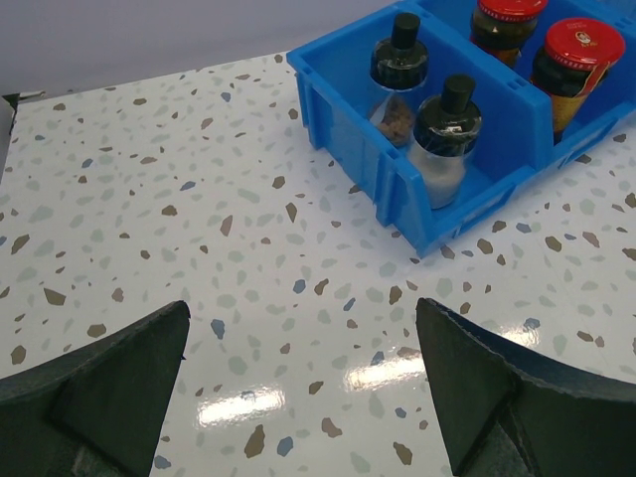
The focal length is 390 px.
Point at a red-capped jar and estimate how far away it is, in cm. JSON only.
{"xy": [502, 24], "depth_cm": 38.1}
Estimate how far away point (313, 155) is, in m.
0.48
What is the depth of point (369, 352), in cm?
35.9
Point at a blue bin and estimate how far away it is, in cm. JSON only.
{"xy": [515, 149], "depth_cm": 38.5}
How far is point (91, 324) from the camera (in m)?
0.39
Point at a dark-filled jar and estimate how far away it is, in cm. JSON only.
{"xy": [581, 49], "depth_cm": 33.8}
